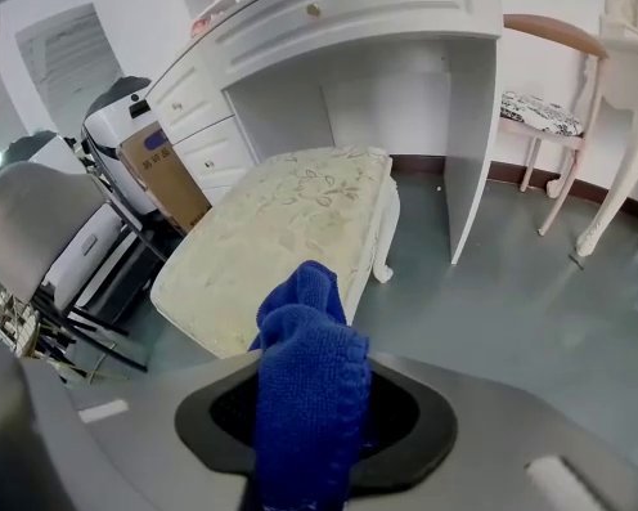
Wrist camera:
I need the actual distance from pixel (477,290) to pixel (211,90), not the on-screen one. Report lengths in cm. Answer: ~95.3cm
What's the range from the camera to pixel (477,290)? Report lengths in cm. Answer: ~49.5cm
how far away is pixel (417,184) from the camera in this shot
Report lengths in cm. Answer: ~87.7cm
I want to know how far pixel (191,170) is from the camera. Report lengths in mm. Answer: ~686mm
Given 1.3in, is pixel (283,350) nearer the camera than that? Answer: no
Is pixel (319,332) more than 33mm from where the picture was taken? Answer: yes
